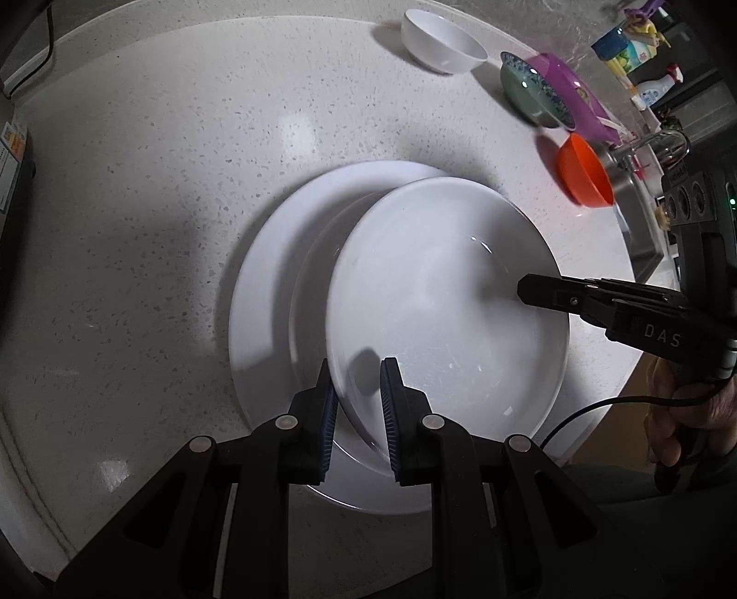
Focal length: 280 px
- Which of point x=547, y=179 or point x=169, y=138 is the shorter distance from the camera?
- point x=169, y=138
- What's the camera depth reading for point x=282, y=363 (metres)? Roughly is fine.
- 0.15 m
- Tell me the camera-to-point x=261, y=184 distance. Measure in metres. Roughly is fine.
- 0.18 m
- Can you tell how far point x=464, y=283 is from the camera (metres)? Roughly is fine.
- 0.17 m
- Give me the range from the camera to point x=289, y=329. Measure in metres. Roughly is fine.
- 0.16 m
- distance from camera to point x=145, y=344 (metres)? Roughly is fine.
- 0.13 m
